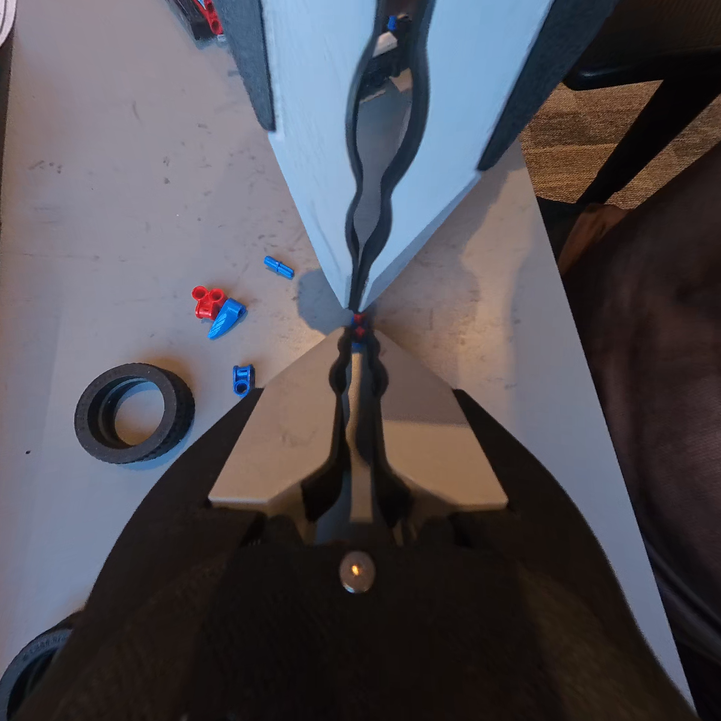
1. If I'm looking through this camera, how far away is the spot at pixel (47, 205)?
6.5 inches.
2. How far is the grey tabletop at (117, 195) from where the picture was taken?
6.6 inches.
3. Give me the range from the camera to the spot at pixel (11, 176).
6.6 inches.
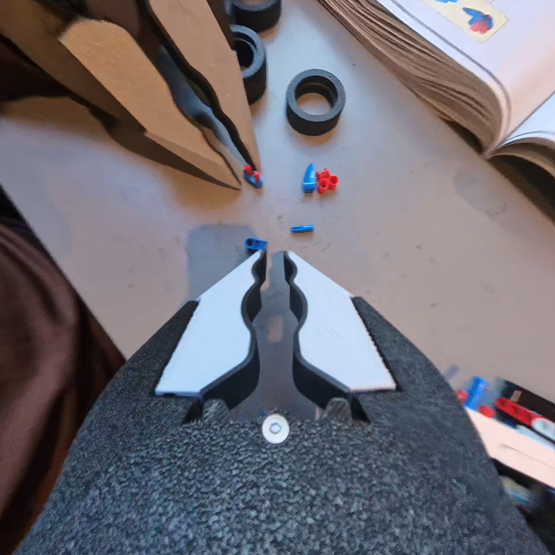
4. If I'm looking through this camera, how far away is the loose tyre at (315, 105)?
7.2 inches.
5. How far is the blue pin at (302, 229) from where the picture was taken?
6.6 inches.
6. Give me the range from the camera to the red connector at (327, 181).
6.6 inches.
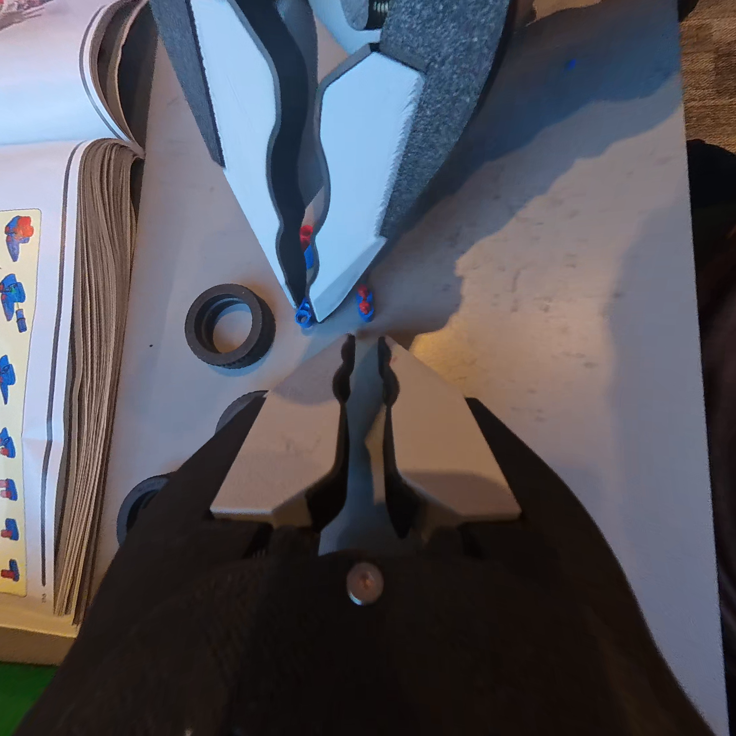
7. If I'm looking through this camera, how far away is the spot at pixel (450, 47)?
2.5 inches.
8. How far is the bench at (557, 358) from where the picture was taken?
5.6 inches.
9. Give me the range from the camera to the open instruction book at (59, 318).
5.9 inches.
